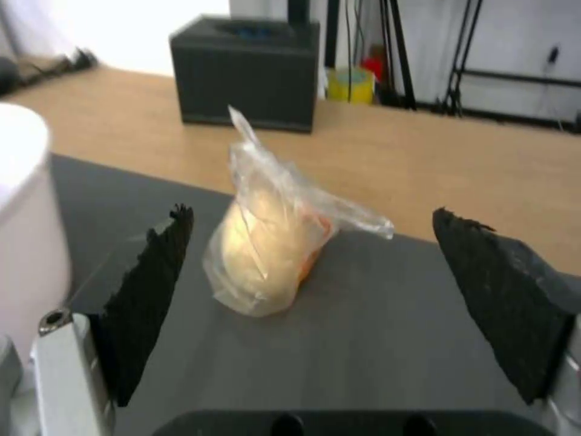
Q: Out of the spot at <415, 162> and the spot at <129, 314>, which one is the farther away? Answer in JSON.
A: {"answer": "spot at <415, 162>"}
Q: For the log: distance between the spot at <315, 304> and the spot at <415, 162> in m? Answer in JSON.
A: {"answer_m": 0.231}
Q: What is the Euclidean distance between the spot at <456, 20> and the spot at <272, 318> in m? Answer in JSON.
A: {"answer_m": 2.730}
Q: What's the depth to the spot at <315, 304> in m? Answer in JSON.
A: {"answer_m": 0.234}
